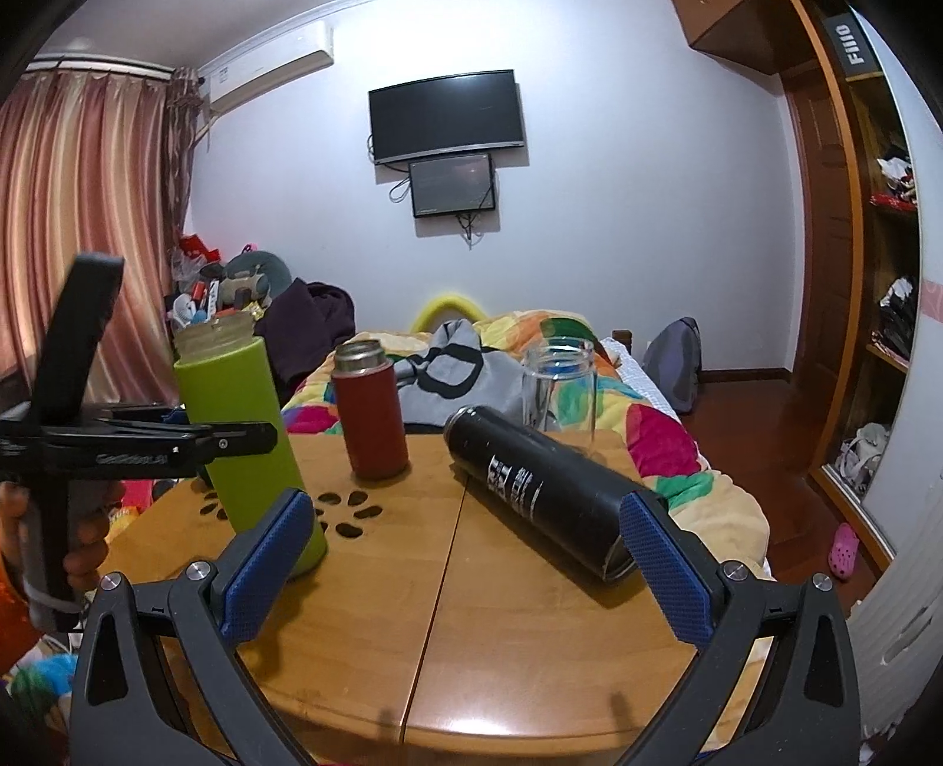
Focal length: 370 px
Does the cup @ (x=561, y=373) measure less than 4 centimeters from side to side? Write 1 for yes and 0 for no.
0
